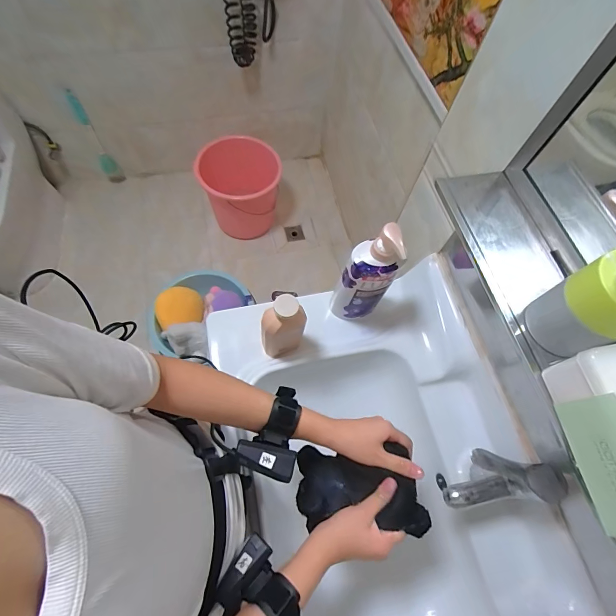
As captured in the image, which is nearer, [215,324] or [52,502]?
[52,502]

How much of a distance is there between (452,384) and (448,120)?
0.466 meters

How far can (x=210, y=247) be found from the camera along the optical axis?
1559mm

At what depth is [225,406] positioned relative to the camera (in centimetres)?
38.8

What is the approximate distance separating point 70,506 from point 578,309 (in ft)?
1.427

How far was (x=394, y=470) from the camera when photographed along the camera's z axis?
410mm

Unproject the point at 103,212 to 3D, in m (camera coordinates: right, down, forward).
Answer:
(-0.994, -0.462, 1.642)

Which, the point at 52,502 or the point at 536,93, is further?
the point at 536,93

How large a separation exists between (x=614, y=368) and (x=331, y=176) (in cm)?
173.0

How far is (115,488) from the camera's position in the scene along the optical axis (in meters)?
0.216

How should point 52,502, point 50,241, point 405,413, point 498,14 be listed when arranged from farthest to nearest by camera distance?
point 50,241, point 405,413, point 498,14, point 52,502

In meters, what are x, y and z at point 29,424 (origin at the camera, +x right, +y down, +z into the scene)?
(-0.159, 0.066, 0.193)

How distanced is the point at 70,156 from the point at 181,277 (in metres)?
0.923

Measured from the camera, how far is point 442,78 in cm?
76.1

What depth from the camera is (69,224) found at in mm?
1433

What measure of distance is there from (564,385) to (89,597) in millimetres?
403

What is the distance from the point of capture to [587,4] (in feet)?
1.304

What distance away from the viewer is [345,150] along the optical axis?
1.651 metres

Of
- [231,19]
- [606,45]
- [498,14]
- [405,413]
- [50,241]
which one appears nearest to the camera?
[606,45]

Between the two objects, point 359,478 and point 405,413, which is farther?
point 405,413

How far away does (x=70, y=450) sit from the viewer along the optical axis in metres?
0.201

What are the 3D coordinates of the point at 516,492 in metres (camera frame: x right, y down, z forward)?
(0.287, 0.254, 0.465)

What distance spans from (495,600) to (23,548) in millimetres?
650
